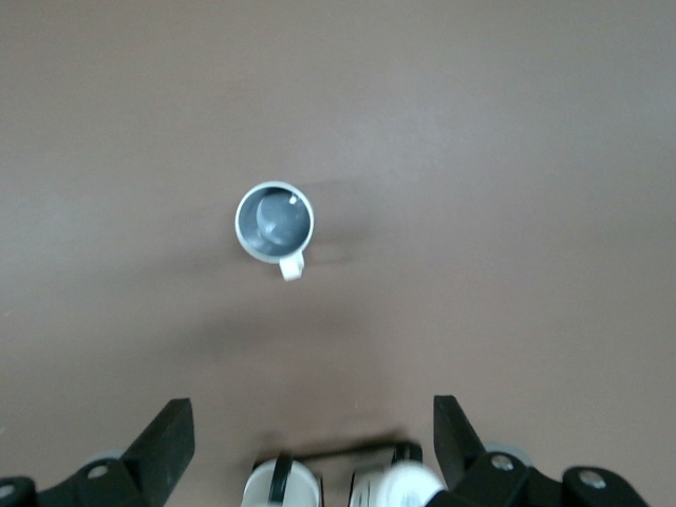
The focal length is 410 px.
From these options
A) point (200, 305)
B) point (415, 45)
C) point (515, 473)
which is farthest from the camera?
point (200, 305)

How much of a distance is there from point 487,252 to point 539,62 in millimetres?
241

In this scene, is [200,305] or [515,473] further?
[200,305]

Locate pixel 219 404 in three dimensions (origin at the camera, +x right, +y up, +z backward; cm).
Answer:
(-16.8, -20.6, -56.2)

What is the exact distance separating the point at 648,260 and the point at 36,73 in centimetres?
81.2

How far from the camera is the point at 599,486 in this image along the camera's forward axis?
9.1cm

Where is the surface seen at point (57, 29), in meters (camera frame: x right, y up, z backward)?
(-0.344, 0.275, -0.492)

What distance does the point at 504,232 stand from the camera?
0.527 meters

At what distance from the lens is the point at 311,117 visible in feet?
1.663

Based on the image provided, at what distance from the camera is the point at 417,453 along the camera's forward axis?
50.0cm

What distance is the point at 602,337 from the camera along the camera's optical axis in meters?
0.547

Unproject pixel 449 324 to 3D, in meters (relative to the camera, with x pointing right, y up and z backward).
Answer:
(0.145, -0.093, -0.545)

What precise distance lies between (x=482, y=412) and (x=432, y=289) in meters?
0.190

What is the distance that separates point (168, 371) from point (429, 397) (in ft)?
1.178

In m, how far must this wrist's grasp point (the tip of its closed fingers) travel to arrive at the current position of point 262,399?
0.432

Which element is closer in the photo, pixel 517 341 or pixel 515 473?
pixel 515 473

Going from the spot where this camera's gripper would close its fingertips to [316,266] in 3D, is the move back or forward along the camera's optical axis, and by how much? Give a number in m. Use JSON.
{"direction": "forward", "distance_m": 0.371}

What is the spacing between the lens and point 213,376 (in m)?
0.556

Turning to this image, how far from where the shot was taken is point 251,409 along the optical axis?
1.849 ft

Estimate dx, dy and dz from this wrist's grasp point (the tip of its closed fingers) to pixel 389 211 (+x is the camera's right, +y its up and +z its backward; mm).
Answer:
(73, 115, -360)

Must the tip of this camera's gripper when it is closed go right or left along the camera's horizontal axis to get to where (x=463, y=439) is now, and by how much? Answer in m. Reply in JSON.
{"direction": "right", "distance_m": 0.046}

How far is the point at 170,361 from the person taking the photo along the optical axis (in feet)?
1.816

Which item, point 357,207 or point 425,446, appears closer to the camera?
point 357,207

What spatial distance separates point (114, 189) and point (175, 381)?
268 mm

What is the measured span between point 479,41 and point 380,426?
1.690 feet

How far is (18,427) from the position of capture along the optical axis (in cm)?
56.7

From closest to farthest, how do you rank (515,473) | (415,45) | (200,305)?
1. (515,473)
2. (415,45)
3. (200,305)
